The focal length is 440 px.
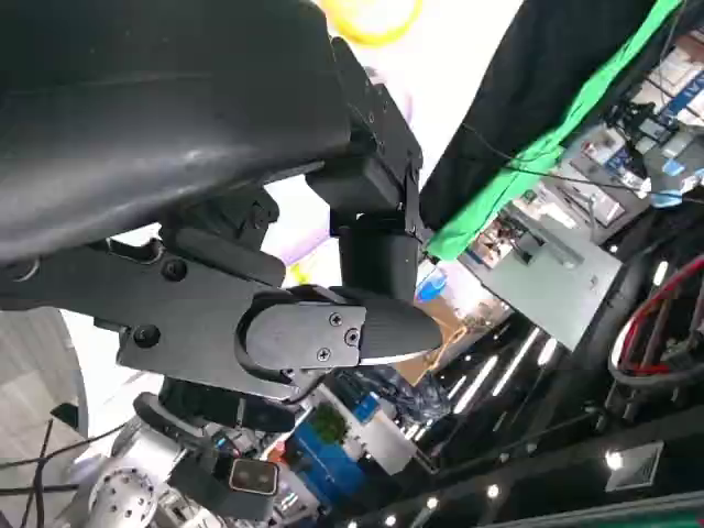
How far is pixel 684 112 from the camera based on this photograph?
442.7 cm

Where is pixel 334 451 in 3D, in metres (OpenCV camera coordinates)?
(-0.339, 2.755, 6.376)

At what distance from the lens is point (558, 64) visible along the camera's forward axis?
27.41 inches

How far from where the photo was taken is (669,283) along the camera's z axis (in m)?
4.061

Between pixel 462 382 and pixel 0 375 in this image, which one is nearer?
pixel 0 375

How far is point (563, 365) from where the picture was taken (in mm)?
4607

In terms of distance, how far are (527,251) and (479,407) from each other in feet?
15.539

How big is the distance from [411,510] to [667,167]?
17.137 feet

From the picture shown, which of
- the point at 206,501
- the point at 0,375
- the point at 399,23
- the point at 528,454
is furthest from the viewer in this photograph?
the point at 528,454

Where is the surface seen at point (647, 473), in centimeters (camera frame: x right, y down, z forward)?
(193.7, 139.8, 286.5)

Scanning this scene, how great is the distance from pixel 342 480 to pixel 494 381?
2714 mm

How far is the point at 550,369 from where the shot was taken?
4912 millimetres

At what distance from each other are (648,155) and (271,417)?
3.996 feet

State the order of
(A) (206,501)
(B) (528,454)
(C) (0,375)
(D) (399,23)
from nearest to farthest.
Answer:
(D) (399,23) → (A) (206,501) → (C) (0,375) → (B) (528,454)

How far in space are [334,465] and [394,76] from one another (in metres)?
6.823

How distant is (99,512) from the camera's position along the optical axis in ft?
1.038

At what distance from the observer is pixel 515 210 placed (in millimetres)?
1507

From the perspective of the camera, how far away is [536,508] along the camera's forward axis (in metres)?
3.895

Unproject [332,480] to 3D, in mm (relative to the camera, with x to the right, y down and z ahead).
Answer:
(-376, 3218, 6440)

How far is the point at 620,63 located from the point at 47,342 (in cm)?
179.2

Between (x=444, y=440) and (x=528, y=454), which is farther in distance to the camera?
(x=444, y=440)

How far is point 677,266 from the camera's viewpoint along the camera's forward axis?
14.760 ft

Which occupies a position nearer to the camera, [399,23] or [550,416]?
[399,23]
